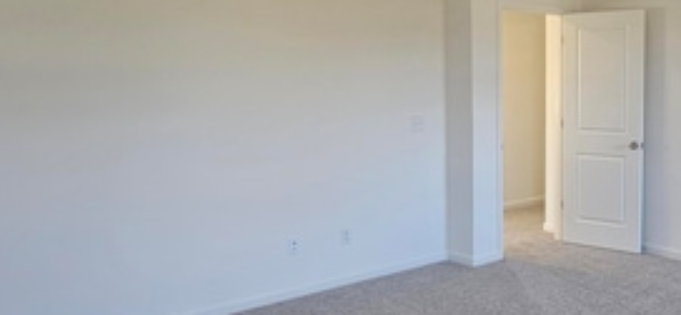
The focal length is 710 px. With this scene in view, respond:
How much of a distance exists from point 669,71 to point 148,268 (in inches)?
150

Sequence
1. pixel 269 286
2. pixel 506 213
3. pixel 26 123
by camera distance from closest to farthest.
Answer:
1. pixel 26 123
2. pixel 269 286
3. pixel 506 213

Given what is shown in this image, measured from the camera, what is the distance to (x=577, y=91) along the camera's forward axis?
18.8ft

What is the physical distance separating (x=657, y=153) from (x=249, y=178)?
3055 millimetres

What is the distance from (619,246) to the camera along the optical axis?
5.48 m

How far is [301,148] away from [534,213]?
3453 mm

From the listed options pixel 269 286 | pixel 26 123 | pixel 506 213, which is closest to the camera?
pixel 26 123

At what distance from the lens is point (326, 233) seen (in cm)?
501

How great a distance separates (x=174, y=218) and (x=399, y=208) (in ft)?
5.28

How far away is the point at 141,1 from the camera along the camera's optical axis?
425 centimetres

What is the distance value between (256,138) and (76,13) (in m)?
1.19

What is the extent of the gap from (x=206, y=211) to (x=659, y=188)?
3.32 meters

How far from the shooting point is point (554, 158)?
6369mm

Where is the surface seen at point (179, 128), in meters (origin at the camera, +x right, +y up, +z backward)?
(-0.87, 0.17, -4.43)

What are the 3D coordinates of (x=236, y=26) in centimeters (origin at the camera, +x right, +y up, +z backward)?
(-57, 79, -456)

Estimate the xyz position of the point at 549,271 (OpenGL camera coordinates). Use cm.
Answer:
(155, -85, -505)

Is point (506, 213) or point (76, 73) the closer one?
point (76, 73)

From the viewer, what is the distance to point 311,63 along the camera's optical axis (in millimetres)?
4852

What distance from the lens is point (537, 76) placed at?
7853mm

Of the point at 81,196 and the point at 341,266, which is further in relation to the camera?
the point at 341,266

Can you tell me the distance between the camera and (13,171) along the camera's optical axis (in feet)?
13.1

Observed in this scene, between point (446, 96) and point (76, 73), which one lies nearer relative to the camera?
point (76, 73)

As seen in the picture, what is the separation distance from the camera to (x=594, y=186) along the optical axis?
5643mm
